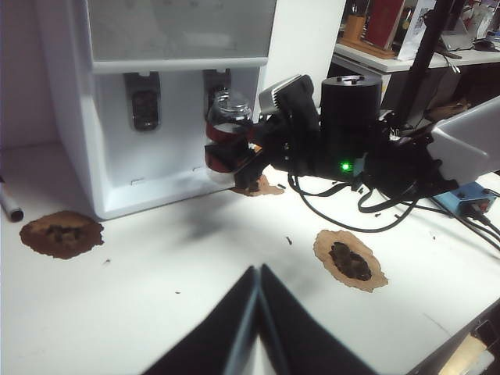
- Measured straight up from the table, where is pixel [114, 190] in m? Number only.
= 0.023
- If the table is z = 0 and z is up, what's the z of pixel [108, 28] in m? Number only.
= 0.264
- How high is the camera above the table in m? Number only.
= 0.357
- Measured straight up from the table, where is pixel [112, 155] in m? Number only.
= 0.082
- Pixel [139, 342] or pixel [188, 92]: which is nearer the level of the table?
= pixel [139, 342]
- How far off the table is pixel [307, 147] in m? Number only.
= 0.170
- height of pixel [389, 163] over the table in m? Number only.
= 0.182
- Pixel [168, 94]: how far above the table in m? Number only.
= 0.167
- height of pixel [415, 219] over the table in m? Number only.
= 0.000
